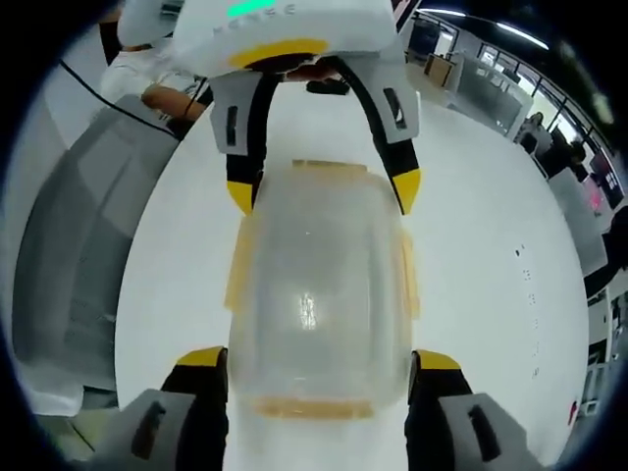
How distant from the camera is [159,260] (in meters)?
0.198

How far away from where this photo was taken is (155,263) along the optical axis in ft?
0.643

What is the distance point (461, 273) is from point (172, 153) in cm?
50.1

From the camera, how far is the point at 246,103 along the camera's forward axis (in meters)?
0.095

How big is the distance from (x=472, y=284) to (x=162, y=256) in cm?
38.2

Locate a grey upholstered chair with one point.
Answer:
[78, 255]

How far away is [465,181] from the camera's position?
279 mm

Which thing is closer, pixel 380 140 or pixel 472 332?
pixel 380 140

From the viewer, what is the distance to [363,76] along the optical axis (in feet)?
0.240

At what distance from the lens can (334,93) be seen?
377mm

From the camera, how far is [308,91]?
382 millimetres

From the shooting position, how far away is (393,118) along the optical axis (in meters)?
0.091

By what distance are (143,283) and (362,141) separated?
14.70 inches

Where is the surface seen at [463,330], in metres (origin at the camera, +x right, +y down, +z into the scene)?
(0.169, 0.092, 0.177)

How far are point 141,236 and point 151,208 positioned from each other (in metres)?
0.048

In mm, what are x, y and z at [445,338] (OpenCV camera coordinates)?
(140, 95, 174)

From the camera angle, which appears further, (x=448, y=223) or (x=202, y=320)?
(x=448, y=223)

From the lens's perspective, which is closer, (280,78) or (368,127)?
(280,78)
